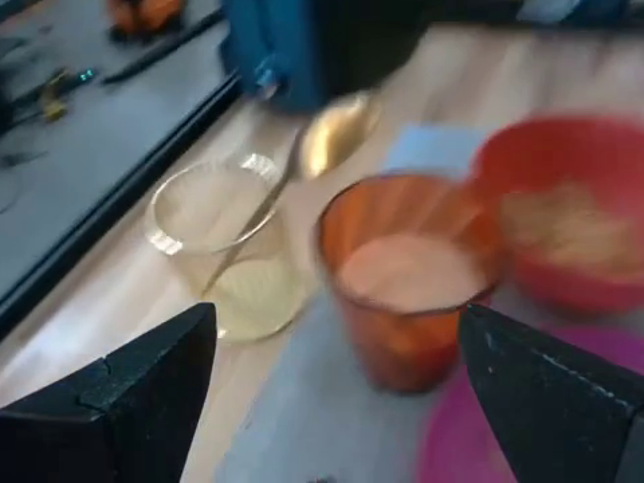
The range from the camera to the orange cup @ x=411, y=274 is 9.3 inches.
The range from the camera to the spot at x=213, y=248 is 9.1 inches.
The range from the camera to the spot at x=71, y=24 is 115.3 inches.
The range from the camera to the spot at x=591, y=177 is 12.9 inches.
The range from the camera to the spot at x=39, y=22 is 117.2 inches.
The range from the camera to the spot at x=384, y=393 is 10.6 inches.
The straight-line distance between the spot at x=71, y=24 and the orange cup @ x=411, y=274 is 140.9 inches.
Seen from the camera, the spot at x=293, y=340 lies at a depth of 11.8 inches.
